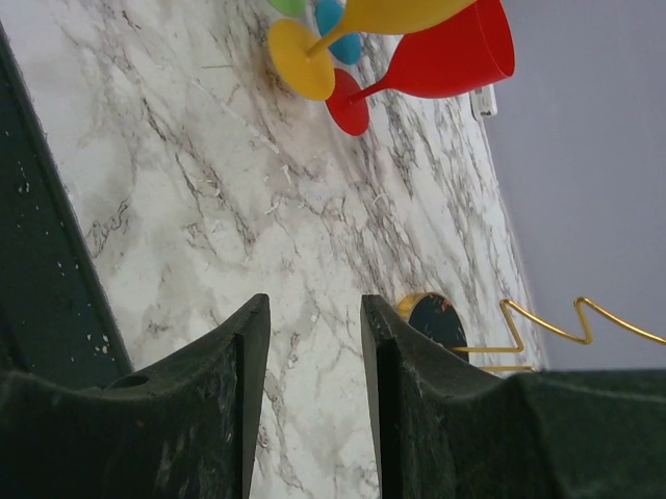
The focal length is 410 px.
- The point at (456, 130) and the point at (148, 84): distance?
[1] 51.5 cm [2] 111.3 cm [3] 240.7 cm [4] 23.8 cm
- 1
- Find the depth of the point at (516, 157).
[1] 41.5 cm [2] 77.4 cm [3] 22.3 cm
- 2
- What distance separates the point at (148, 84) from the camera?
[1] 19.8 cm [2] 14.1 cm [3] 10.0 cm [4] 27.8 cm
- 4
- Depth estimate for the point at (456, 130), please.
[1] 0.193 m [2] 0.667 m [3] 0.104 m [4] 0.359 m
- 2
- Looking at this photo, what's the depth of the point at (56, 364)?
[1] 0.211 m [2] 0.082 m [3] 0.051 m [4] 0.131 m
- 1
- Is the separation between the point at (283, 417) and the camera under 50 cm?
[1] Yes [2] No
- 1
